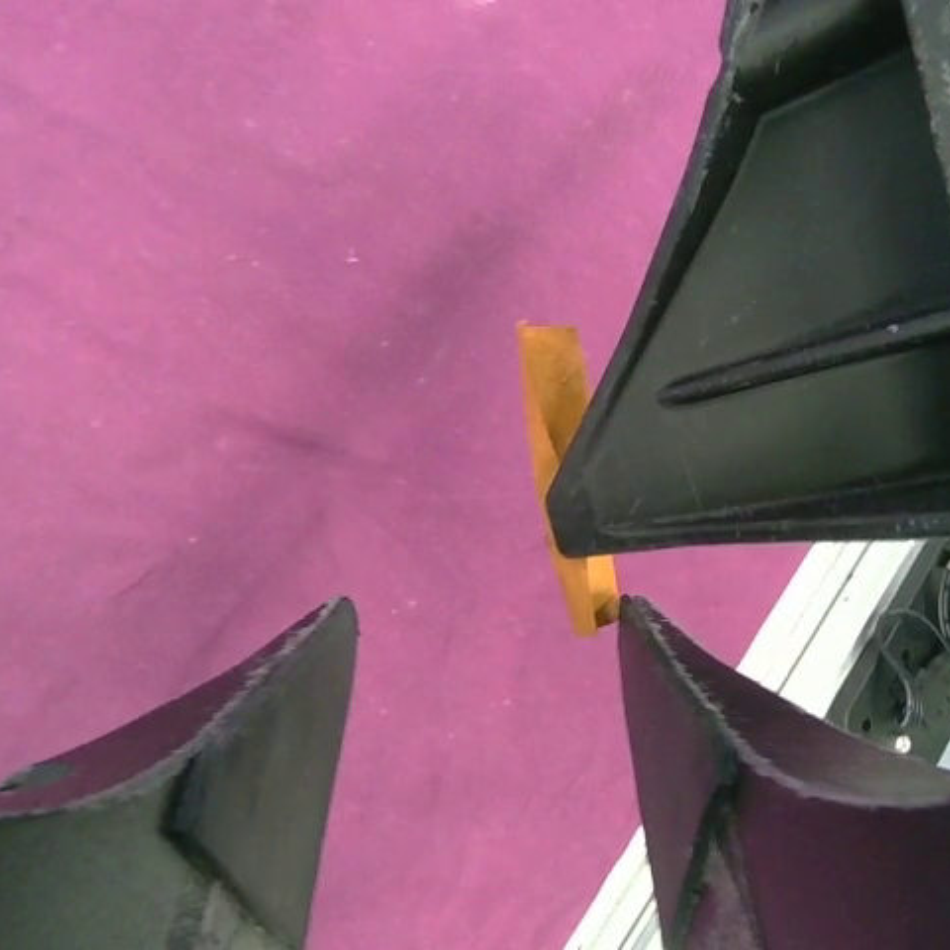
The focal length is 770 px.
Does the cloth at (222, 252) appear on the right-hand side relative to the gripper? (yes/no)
no
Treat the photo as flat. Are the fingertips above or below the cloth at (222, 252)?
below
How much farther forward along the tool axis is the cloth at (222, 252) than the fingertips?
approximately 13.7 cm
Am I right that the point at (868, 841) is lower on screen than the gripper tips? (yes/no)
yes
